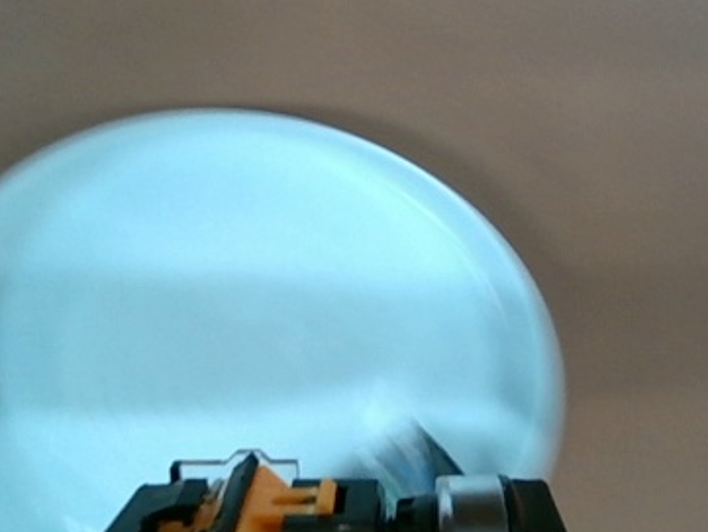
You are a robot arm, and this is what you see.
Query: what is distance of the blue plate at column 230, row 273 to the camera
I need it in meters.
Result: Approximately 0.221 m
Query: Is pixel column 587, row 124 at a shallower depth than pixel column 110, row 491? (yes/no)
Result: Yes
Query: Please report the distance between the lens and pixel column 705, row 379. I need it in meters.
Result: Approximately 0.245 m
